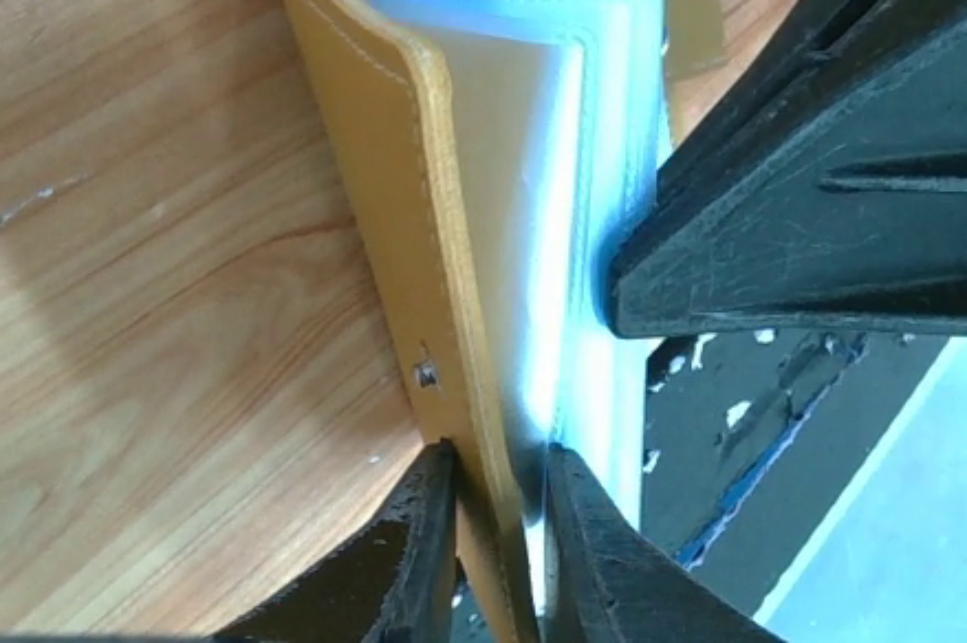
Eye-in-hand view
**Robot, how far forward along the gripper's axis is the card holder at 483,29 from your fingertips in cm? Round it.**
3

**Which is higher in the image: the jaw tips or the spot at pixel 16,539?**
the jaw tips

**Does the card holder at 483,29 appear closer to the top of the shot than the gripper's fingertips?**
yes

